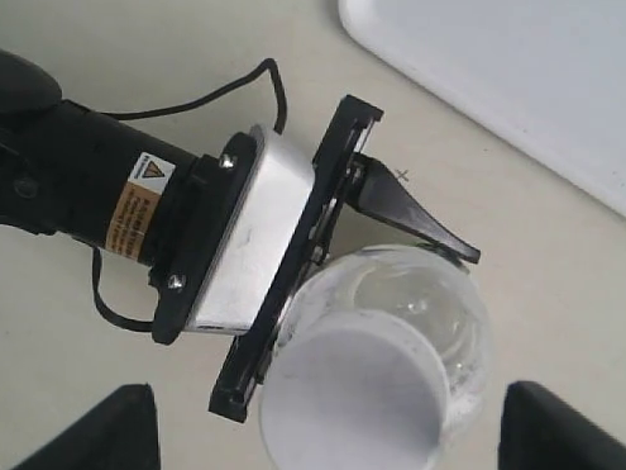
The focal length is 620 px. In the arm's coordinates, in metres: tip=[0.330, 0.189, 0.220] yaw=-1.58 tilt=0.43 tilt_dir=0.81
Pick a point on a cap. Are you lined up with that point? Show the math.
Cap: pixel (354, 417)
Where the gripper would land: (343, 419)
Gap right in the image ≈ 0.002 m
Gap up in the image ≈ 0.000 m
Image right, in the arm's axes = (cos(yaw), sin(yaw)) = (cos(-1.58), sin(-1.58)) = (-0.009, -1.000)
Image up, in the arm's axes = (-sin(yaw), cos(yaw)) = (1.000, -0.009)
Move = gap right * image right + gap up * image up = 0.002 * (-0.009, -1.000) + 0.000 * (1.000, -0.009) = (0.000, -0.002) m
New position = tip + move = (0.330, 0.189) + (0.000, -0.002) = (0.330, 0.187) m
Distance to move = sqrt(0.000^2 + (-0.002)^2) = 0.002 m
Lined up (within 0.02 m)? 0.002 < 0.02, so yes
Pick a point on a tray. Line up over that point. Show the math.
Tray: pixel (579, 90)
Where the gripper would land: (343, 419)
Gap right in the image ≈ 0.059 m
Gap up in the image ≈ 0.110 m
Image right, in the arm's axes = (cos(yaw), sin(yaw)) = (cos(-1.58), sin(-1.58)) = (-0.009, -1.000)
Image up, in the arm's axes = (-sin(yaw), cos(yaw)) = (1.000, -0.009)
Move = gap right * image right + gap up * image up = 0.059 * (-0.009, -1.000) + 0.110 * (1.000, -0.009) = (0.109, -0.060) m
New position = tip + move = (0.330, 0.189) + (0.109, -0.060) = (0.439, 0.129) m
Distance to move = sqrt(0.109^2 + (-0.060)^2) = 0.124 m
Already lined up (within 0.02 m)? 0.124 >= 0.02, so no
